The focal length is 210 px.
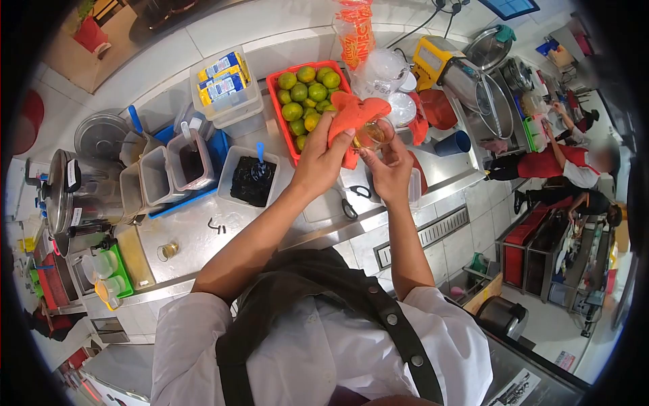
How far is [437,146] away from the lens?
691 mm

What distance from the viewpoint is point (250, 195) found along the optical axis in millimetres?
559

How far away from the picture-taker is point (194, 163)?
55.4cm

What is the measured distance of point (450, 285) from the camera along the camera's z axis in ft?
5.231

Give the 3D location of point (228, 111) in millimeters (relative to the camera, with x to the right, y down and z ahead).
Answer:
(-225, -215, 406)

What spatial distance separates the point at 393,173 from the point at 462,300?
152.7 cm

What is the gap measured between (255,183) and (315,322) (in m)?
0.431

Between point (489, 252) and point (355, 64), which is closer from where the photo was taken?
point (355, 64)

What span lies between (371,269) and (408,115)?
3.949 feet

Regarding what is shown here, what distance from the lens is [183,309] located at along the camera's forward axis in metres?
0.223

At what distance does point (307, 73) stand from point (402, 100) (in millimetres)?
295

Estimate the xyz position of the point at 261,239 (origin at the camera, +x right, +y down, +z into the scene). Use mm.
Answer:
(-97, 51, 300)

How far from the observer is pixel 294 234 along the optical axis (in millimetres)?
629

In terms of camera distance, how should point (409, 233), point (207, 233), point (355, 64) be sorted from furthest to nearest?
point (207, 233) > point (355, 64) > point (409, 233)

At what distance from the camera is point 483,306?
1120 millimetres

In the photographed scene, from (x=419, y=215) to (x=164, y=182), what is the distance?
63.83 inches

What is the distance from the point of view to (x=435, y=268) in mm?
1602

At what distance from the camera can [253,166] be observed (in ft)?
1.783

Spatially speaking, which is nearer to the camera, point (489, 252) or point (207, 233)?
point (207, 233)

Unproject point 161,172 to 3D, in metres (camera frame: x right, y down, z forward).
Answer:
(-0.534, -0.104, 0.512)

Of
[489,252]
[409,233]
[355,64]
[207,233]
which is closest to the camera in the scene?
[409,233]

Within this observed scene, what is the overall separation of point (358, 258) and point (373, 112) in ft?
4.383
